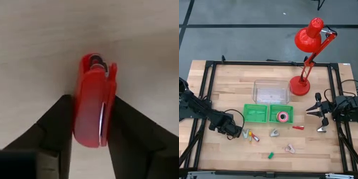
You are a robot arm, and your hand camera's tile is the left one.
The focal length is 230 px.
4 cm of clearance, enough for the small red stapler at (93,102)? yes
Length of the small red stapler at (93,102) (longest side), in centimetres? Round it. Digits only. 4
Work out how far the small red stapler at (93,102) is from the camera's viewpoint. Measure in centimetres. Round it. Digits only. 9
